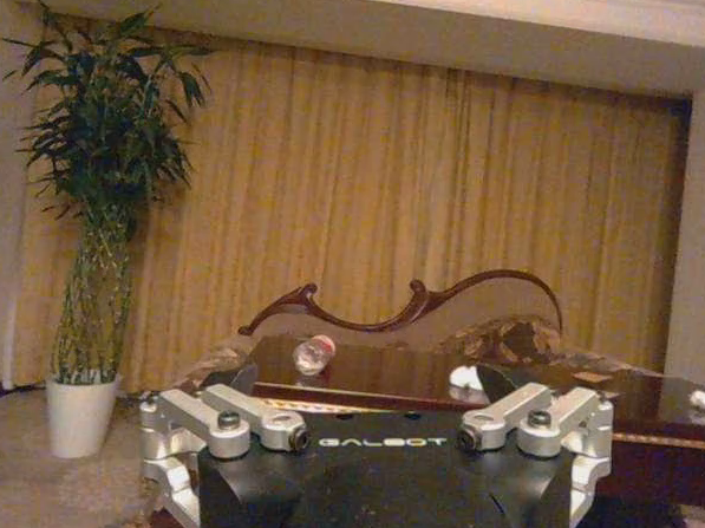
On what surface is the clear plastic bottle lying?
A dark, glossy wooden table
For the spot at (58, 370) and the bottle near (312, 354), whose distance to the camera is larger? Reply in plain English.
That would be the spot at (58, 370).
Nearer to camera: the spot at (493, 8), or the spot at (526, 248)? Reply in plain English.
The spot at (493, 8) is closer to the camera.
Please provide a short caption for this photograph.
A robotic gripper faces a dark wooden table in a curtained room with a tall potted plant.
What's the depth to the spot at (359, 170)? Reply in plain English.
2.9 m.
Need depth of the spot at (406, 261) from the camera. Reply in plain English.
3.0 m, roughly.
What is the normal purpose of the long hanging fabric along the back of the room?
Curtains are normally used to cover windows, block light and provide privacy.
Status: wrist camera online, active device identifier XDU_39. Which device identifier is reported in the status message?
The reported device identifier is XDU_39.
